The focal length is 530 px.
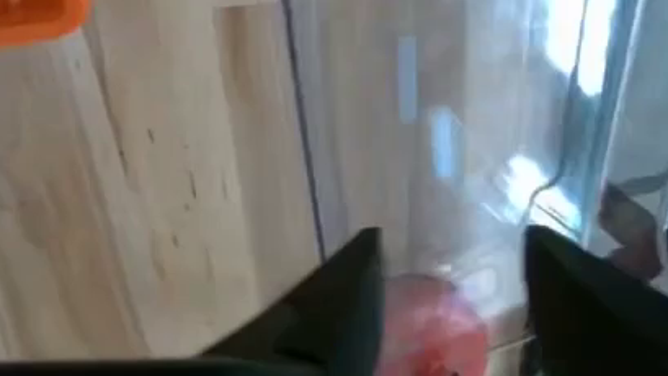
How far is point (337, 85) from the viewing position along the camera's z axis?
0.796 ft

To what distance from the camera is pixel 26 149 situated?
22.1cm

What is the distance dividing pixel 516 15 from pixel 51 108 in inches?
8.19

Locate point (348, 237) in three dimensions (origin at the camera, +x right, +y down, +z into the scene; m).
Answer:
(0.009, 0.027, 0.292)

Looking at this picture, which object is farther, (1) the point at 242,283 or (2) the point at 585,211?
(2) the point at 585,211

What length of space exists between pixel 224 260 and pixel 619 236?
0.278 meters

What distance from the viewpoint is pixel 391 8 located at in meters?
0.230

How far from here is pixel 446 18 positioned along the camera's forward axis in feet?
0.786

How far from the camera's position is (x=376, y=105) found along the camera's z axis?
254 millimetres

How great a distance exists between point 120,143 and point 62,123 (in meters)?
0.021

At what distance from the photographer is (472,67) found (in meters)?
0.257

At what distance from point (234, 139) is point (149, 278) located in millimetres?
82

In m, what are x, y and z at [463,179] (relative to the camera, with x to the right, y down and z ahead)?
(0.074, -0.005, 0.294)

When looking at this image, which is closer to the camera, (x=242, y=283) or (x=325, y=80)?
(x=325, y=80)

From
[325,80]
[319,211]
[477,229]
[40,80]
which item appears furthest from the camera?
[477,229]

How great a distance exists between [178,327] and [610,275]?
0.253 metres

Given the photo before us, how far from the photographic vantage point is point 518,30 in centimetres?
25.3

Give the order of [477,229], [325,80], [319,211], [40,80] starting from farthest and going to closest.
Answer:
[477,229] → [319,211] → [325,80] → [40,80]

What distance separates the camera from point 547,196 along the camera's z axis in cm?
32.1

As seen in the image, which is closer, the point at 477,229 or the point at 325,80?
the point at 325,80

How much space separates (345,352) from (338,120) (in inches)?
7.56

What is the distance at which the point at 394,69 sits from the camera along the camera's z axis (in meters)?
0.246

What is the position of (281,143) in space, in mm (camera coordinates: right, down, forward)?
(-23, -21, 250)
